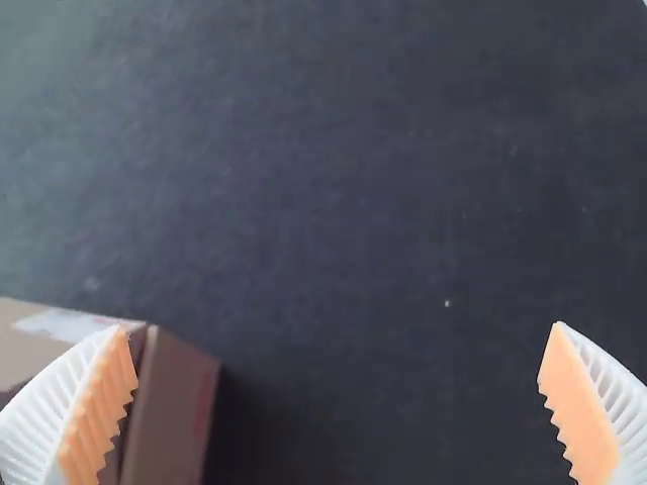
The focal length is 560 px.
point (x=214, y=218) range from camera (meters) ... 0.410
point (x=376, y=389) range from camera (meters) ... 0.332
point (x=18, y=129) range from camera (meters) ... 0.528
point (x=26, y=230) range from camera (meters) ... 0.456
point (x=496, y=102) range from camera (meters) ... 0.399
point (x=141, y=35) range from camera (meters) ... 0.540
